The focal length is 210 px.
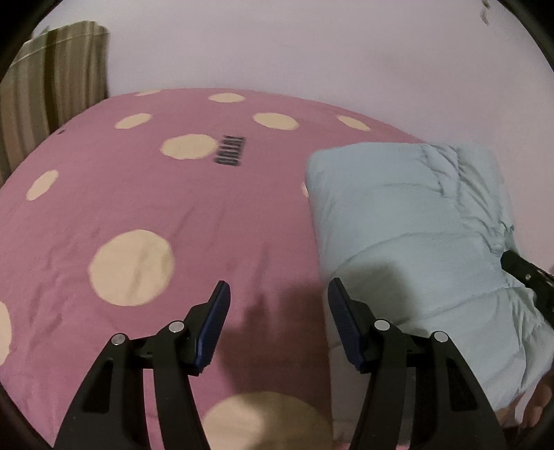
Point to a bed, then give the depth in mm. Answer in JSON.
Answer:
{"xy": [104, 194], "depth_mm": 233}

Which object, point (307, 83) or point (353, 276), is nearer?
point (353, 276)

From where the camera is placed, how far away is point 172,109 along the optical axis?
45.5 centimetres

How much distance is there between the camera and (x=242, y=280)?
196 millimetres

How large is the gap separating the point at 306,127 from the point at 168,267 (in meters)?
0.424

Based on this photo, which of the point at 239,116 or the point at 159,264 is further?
the point at 239,116

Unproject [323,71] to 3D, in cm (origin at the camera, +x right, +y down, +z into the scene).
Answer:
(15.5, -54.4, 56.4)

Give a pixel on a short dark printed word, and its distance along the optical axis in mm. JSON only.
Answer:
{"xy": [230, 152], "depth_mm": 340}

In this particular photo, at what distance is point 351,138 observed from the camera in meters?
0.461

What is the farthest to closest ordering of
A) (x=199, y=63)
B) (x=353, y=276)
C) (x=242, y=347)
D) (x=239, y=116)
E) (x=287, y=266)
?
(x=199, y=63)
(x=239, y=116)
(x=287, y=266)
(x=242, y=347)
(x=353, y=276)

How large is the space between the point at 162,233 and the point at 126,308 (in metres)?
0.094

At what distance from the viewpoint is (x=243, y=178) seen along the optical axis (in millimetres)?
300

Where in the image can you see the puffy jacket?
[409, 235]

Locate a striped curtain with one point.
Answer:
(52, 87)

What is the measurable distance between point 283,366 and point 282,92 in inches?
30.43

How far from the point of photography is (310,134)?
0.431 m

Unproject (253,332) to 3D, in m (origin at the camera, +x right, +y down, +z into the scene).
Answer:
(-0.020, 0.084, 0.164)

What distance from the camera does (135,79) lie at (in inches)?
22.55

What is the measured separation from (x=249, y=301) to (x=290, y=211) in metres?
0.132

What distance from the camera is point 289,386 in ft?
0.448

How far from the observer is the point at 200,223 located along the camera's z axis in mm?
232

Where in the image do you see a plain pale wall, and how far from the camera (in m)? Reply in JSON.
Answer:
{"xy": [312, 52], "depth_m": 0.518}
